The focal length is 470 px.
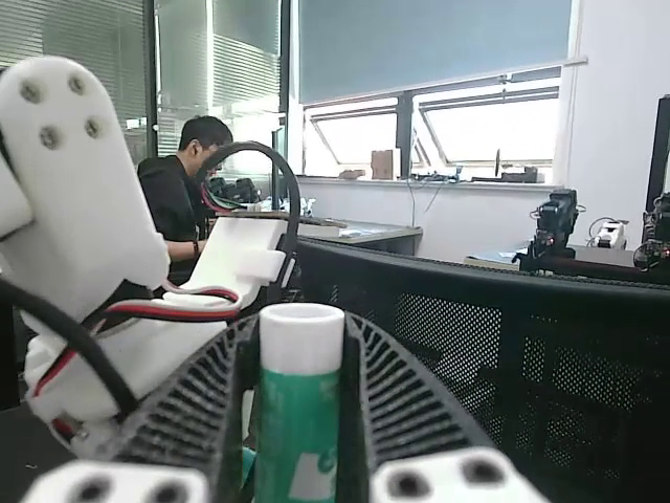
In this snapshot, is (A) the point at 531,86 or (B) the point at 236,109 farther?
(B) the point at 236,109

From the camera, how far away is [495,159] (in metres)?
2.594

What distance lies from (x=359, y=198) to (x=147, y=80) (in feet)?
4.957

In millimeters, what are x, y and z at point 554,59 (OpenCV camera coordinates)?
(1069, -890, 2267)

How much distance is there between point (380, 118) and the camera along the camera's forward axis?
3062 mm

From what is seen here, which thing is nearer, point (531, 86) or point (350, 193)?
point (531, 86)

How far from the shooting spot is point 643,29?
1.978 metres

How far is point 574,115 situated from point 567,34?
0.382 metres

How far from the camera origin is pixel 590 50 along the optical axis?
2.127 m

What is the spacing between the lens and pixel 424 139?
2868 millimetres

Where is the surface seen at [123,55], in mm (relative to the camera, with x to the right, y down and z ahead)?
(-1179, -1092, 2721)

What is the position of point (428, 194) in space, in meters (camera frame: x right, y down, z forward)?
(0.604, -0.317, 2.891)

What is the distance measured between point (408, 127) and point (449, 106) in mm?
290

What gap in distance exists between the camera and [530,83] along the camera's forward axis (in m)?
2.415

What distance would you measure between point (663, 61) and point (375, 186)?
1.660 m

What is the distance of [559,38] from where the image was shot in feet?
7.334

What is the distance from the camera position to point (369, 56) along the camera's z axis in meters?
3.001

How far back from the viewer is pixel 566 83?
2215 millimetres

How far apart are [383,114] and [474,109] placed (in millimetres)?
619

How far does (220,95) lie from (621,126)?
234.5cm
